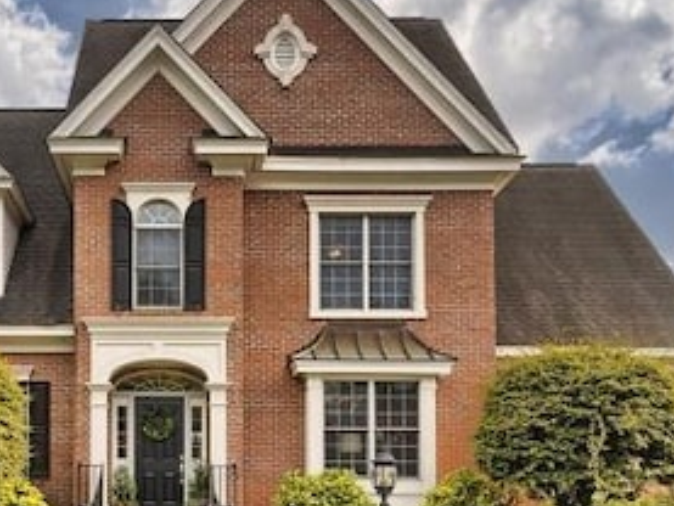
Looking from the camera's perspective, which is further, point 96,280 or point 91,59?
point 91,59

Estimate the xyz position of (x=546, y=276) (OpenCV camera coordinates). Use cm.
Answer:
(405, 45, 2593)

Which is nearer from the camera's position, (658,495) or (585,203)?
(658,495)

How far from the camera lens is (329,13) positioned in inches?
925

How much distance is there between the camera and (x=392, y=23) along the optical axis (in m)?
25.4

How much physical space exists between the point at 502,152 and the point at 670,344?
5.02 metres

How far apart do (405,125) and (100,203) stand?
5553 mm

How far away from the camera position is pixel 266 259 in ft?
74.8

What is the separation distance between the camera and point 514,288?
25485 millimetres

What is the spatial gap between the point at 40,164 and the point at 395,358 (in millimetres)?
8831

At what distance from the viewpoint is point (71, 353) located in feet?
73.8

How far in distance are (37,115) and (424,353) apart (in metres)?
10.4

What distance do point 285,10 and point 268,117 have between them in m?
2.00

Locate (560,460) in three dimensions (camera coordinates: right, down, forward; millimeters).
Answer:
(3282, 3063, 19654)

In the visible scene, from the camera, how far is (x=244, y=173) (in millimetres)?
22154

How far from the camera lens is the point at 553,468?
1966 cm

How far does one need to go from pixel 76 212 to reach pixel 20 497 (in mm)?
5397

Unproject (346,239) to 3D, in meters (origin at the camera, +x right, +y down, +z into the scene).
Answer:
(0.16, -0.24, 23.06)

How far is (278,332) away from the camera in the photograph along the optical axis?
22684mm

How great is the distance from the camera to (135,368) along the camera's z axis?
22004 millimetres

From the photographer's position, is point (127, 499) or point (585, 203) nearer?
point (127, 499)
